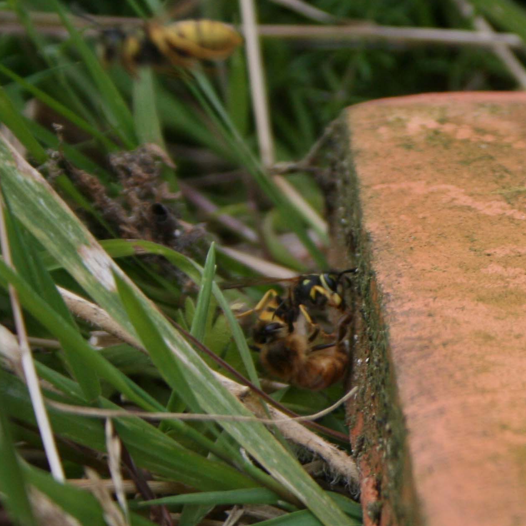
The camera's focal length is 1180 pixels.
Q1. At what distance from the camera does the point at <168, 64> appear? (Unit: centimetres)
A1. 11.6 cm

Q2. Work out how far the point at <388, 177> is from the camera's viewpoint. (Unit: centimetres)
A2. 9.1 cm

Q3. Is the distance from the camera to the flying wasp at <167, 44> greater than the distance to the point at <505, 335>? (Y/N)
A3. Y

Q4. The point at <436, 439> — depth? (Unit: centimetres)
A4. 6.9 cm

